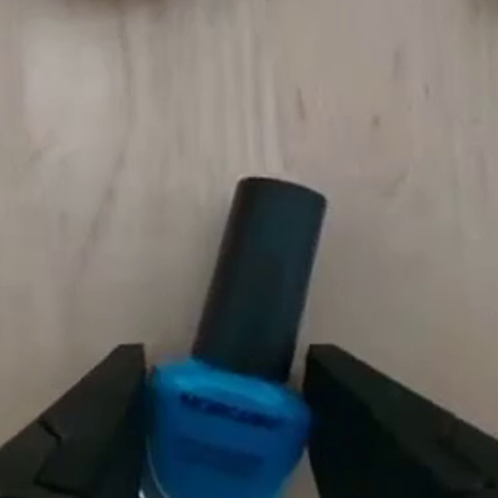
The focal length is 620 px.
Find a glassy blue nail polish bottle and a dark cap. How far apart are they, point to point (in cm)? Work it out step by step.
Glassy blue nail polish bottle: pixel (225, 412), depth ≈ 8.7 cm
Dark cap: pixel (268, 247), depth ≈ 8.9 cm
Offset across the image ≈ 2.4 cm
Depth offset = 8.9 − 8.7 = 0.2 cm
Total distance = √(offset across the image² + depth offset²) = √(2.4² + 0.2²) = 2.4 cm
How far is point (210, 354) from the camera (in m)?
0.09
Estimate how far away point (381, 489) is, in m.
0.07
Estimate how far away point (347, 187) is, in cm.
9.5
